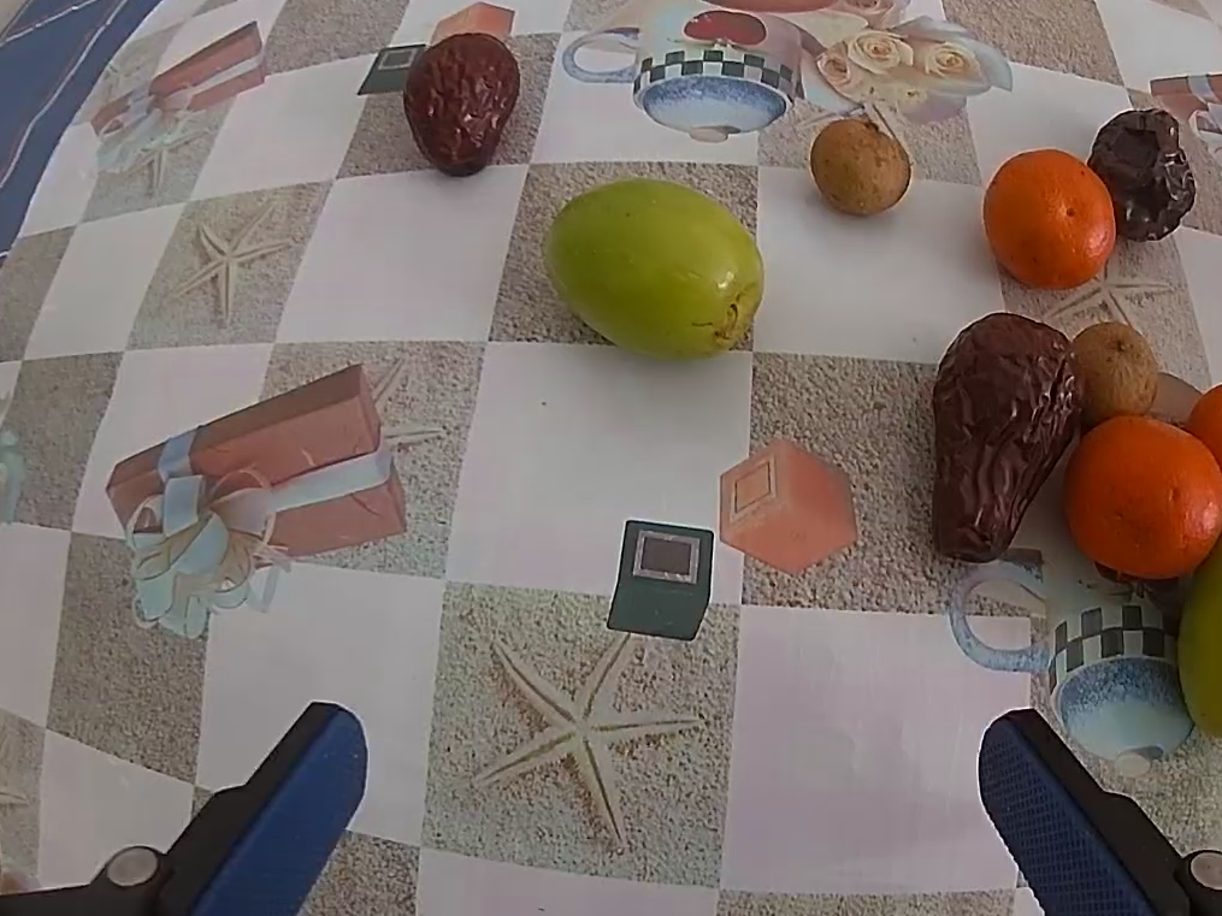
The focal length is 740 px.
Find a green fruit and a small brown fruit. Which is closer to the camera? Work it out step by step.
Green fruit: pixel (650, 261), depth ≈ 14.9 cm
Small brown fruit: pixel (857, 164), depth ≈ 16.9 cm
Comparison: 14.9 < 16.9
Closer to the camera: green fruit
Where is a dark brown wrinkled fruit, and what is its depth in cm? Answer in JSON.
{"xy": [462, 87], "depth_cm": 18.1}
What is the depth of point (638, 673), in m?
0.156
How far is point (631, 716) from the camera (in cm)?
15.3
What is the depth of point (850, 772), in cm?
14.6
